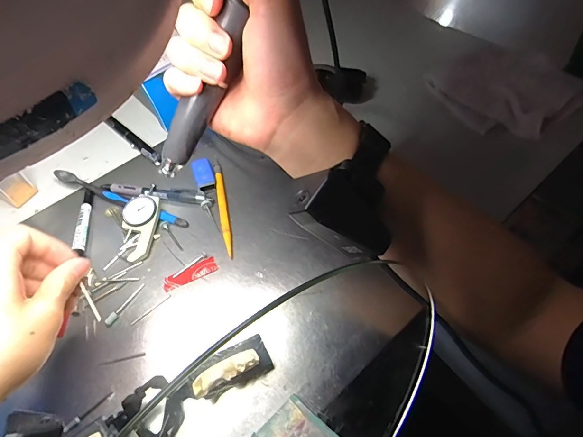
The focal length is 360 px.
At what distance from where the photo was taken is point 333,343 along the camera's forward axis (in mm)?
319

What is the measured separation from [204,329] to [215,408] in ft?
0.223

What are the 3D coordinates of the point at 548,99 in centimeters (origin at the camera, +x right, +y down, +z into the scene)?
(32.7, -15.2, 48.0)

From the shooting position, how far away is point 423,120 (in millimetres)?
525

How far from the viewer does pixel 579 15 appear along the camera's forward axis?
86.2cm

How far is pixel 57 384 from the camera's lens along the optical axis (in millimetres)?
306

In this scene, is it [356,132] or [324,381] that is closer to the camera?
[356,132]

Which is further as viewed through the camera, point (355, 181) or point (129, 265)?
point (129, 265)

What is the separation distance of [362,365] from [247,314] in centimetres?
11.3

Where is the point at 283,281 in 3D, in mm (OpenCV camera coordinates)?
(-8, 63, 356)

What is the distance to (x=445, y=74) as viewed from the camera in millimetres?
668

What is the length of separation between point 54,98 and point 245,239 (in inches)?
11.46

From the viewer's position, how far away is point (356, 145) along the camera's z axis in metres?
0.238

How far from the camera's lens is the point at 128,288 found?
353mm

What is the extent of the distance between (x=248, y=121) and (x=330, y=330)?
0.653 ft

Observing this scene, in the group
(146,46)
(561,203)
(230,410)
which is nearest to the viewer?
(146,46)

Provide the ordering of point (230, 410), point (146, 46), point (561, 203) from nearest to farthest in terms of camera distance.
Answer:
point (146, 46) → point (230, 410) → point (561, 203)

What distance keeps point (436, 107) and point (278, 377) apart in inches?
16.11

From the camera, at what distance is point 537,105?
1.550ft

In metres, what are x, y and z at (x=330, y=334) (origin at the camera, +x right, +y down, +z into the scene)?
(0.034, 0.104, 0.324)

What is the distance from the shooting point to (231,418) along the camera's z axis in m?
0.288

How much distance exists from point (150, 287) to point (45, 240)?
0.391ft
